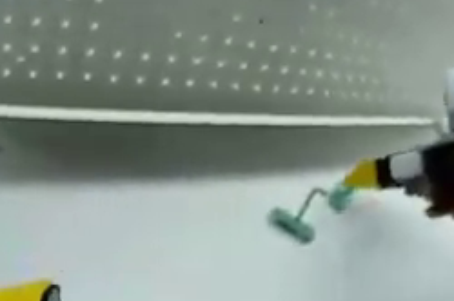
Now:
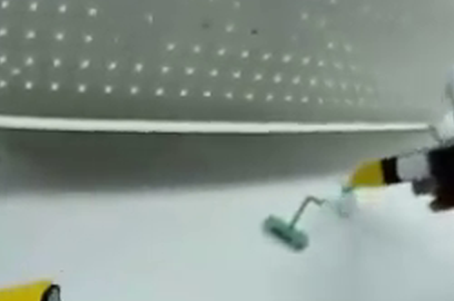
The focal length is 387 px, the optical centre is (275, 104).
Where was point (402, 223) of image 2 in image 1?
[404, 220]
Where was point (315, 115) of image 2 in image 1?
[320, 108]
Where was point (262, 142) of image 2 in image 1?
[268, 134]
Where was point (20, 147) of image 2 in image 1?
[24, 137]
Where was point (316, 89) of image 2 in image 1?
[323, 81]
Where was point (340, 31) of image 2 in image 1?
[347, 24]
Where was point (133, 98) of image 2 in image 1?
[139, 88]
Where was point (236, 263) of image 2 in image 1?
[242, 256]
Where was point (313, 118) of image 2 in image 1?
[319, 111]
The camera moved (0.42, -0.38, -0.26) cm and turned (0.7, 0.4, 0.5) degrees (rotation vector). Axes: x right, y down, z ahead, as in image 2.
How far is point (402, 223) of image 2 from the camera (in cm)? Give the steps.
In image 1: (404, 220)
Lens distortion: too large to triangulate
Depth ≈ 41.8 cm
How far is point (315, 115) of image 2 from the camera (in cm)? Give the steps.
In image 1: (320, 108)
Lens distortion: small
Without the rotation = (320, 108) rotated by (-0.7, -0.4, -0.5) degrees = (317, 112)
Disparity in y = 112 − 115 = -3 px, too small to triangulate
Depth ≈ 49.7 cm
